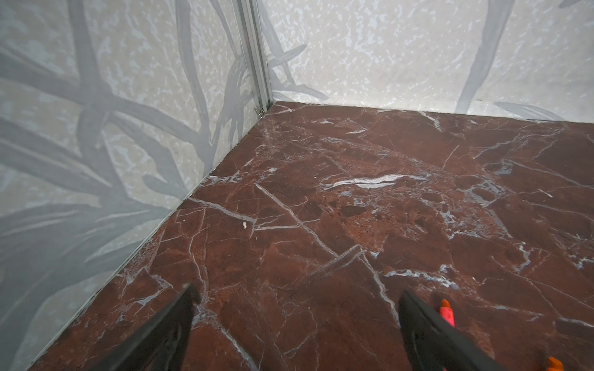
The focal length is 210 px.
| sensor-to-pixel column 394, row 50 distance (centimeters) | 35.4 |
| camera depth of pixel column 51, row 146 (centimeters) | 19.8 |
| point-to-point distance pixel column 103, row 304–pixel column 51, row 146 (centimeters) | 14.8 |
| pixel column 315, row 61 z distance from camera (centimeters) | 40.9 |
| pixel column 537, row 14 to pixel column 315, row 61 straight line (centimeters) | 31.1 |
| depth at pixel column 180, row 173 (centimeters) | 33.1 |
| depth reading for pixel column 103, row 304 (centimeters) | 19.0 |
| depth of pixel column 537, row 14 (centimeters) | 27.5 |
